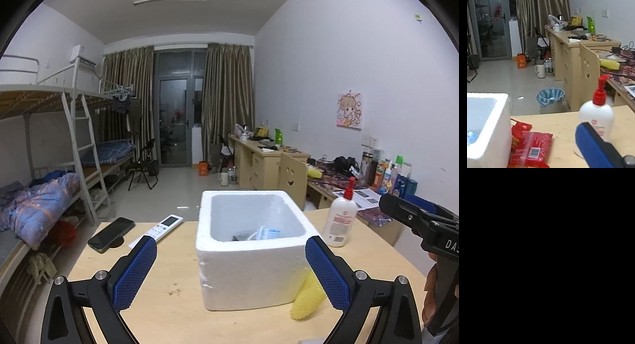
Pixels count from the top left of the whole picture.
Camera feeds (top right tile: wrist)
The distance from the camera to the spot at pixel (527, 17) exceeds that to the red packet at (531, 150) by 295.9 cm.
From where the picture was taken, the lotion bottle at (597, 115) is about 33.3 cm away.
Going straight from the red packet at (531, 150) to the spot at pixel (527, 17) covers 333.2 cm.
The spot at pixel (598, 17) is at a depth of 210.6 cm.
Between the spot at pixel (467, 16) and the spot at pixel (610, 156), the nearer to the camera turns out to be the spot at pixel (610, 156).
